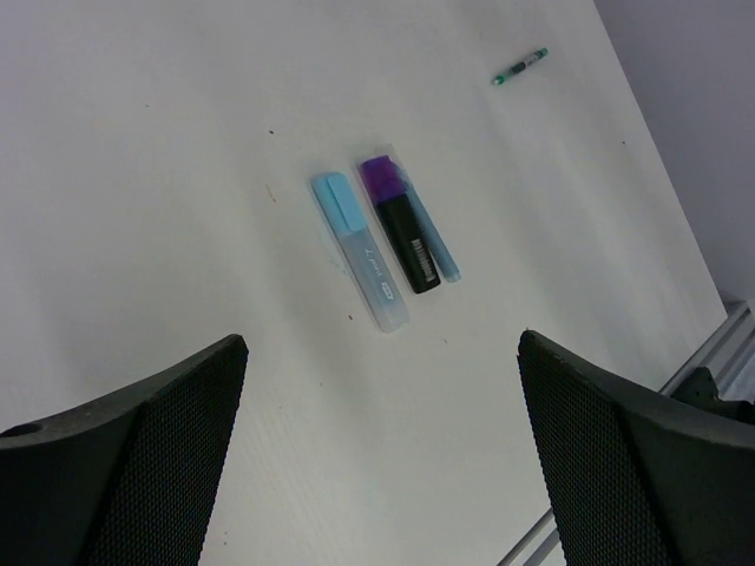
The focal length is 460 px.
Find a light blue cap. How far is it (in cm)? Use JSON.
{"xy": [334, 193], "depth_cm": 31.3}
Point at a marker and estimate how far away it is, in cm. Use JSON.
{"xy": [533, 58], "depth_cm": 51.2}
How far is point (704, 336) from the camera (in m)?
0.588
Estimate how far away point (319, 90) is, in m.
0.344
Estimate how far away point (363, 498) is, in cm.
28.9
